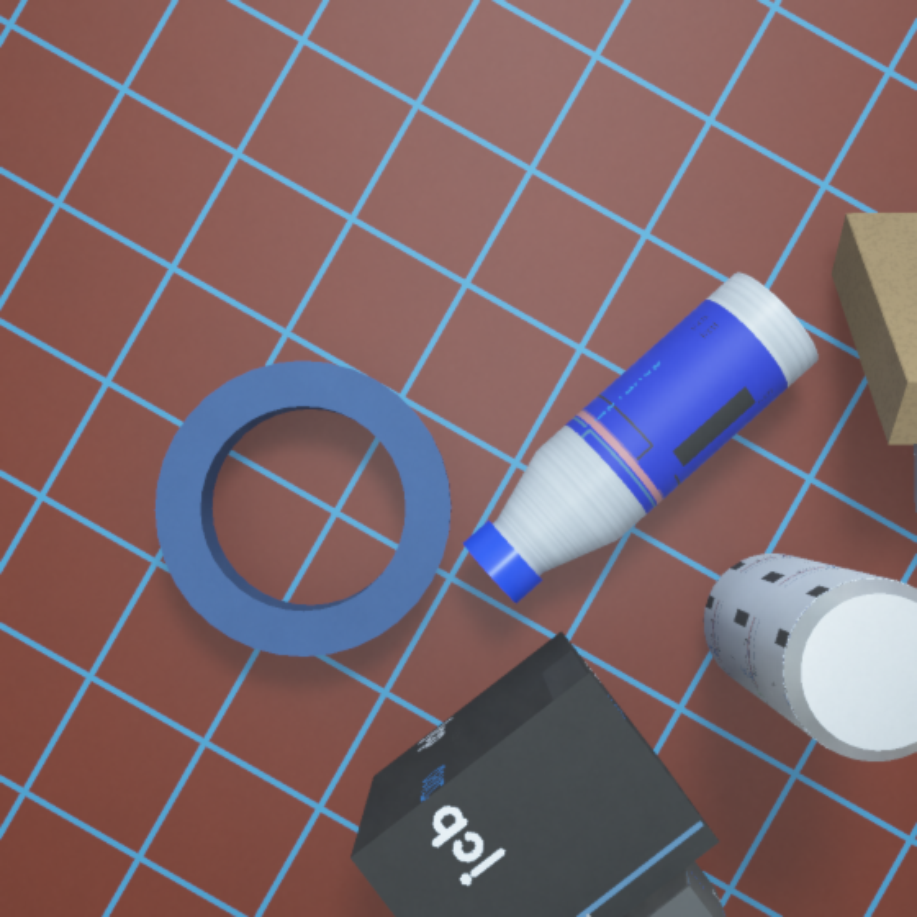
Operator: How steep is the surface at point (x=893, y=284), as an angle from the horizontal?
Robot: Approximately 44°.
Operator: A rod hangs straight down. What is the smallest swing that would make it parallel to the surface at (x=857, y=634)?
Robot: Approximately 90°.
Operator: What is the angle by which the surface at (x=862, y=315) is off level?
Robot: Approximately 90°.
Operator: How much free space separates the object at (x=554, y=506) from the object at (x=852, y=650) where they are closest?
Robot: Approximately 3.9 cm.
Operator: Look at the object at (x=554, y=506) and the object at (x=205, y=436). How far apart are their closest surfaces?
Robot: Approximately 0.6 cm.
